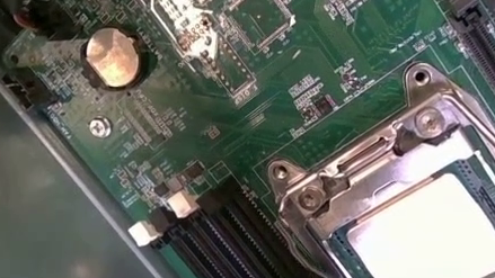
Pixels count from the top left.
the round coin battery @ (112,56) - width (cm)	2
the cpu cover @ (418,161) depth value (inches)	5
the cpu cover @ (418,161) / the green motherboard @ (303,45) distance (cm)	5
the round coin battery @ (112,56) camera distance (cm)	15
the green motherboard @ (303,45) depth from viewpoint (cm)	14
